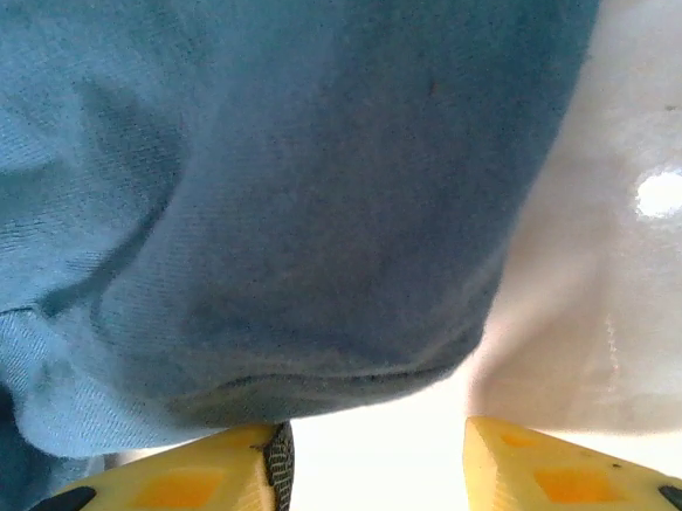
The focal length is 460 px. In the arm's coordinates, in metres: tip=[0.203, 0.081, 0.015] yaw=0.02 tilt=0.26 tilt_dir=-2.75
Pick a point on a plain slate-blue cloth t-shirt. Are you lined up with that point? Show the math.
Plain slate-blue cloth t-shirt: pixel (266, 179)
Going straight down, the gripper lands at: (387, 405)
Error right in the image ≈ -0.016 m
Error up in the image ≈ 0.055 m
Image right, in the arm's axes = (cos(yaw), sin(yaw)) = (cos(0.02), sin(0.02)) = (1.000, 0.020)
Image up, in the arm's axes = (-sin(yaw), cos(yaw)) = (-0.020, 1.000)
Move = error right × image right + error up × image up = -0.016 × (1.000, 0.020) + 0.055 × (-0.020, 1.000) = (-0.017, 0.055) m
Goal = tip + move = (0.203, 0.081) + (-0.017, 0.055) = (0.186, 0.136) m
Length of the move = √((-0.017)² + 0.055²) = 0.058 m
Lined up (within 0.02 m)? 0.058 ≥ 0.02, so no
